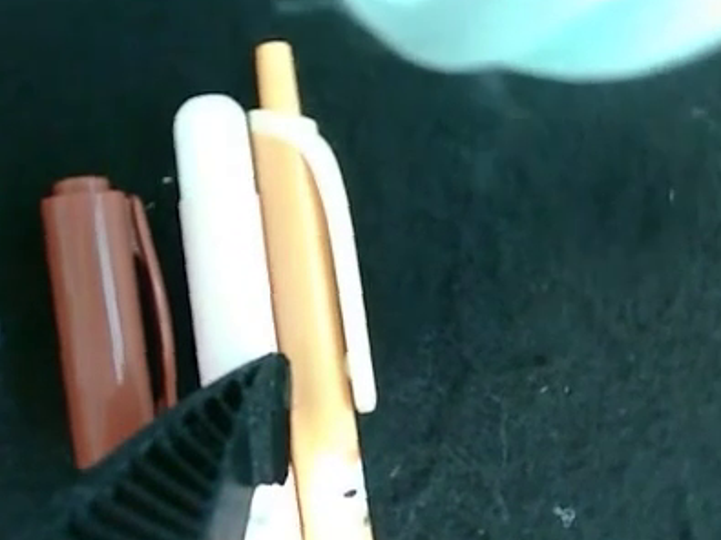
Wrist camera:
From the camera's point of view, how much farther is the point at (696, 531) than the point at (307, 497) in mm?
36
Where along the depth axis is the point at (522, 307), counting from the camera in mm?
153
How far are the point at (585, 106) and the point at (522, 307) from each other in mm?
41
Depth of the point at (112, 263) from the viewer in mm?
125
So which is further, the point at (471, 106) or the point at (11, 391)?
point at (471, 106)
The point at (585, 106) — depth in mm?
158
